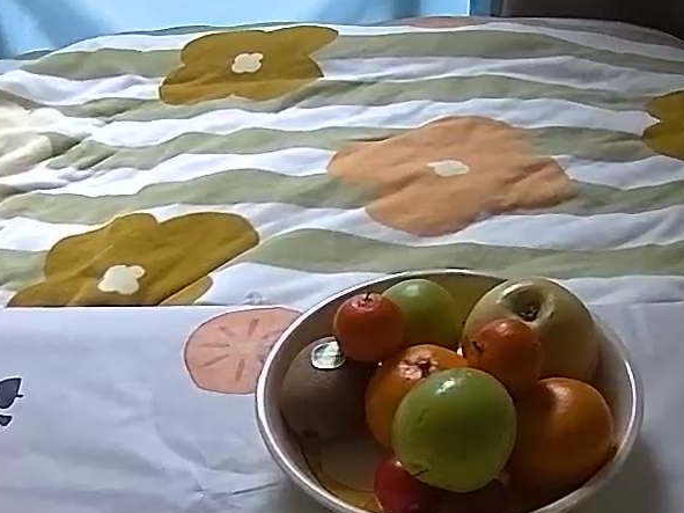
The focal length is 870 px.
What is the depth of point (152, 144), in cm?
115.0
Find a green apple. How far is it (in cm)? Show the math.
Position in the image: (453, 426)
Endpoints: (435, 486), (474, 370)
Size in pixels = √((474 - 435)² + (486 - 370)²) = 122 px
True size ≈ 5.4 cm
Depth = focal length × true size / size in pixels = 870 × 5.4 / 122 = 38.5 cm
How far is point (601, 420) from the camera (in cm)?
40.0
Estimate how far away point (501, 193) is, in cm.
100.1
